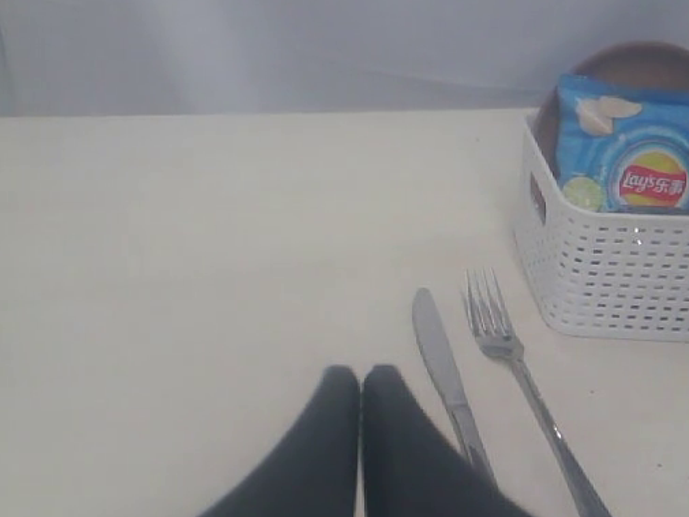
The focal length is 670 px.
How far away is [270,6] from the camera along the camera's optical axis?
0.717m

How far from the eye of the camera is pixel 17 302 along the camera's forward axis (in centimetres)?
43.4

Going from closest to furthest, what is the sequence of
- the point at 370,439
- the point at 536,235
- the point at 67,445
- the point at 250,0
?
the point at 370,439, the point at 67,445, the point at 536,235, the point at 250,0

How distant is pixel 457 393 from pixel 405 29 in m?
0.485

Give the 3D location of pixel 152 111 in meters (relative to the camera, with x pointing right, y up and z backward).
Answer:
(-0.220, 0.169, -0.779)

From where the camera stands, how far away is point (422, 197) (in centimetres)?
54.7

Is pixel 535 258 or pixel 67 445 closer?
pixel 67 445

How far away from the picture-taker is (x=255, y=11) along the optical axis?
72.0 cm

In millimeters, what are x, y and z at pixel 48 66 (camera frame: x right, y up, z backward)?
(-325, 212, -754)

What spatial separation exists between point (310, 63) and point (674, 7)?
39.6cm

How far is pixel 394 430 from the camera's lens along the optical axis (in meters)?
0.092

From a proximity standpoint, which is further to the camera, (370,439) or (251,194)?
(251,194)

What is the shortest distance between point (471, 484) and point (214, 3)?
723 mm

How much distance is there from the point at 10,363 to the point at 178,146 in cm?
27.9

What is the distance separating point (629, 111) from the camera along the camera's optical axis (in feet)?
1.413

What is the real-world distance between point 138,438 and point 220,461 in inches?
1.80

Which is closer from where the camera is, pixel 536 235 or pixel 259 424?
pixel 259 424

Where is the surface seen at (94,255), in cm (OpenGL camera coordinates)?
(-17.4, 0.2, -47.7)

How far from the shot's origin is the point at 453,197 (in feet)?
1.799

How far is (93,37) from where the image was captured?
0.737m

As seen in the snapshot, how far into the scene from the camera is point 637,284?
384mm

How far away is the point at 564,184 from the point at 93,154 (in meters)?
0.399

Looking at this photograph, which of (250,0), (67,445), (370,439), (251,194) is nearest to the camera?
(370,439)
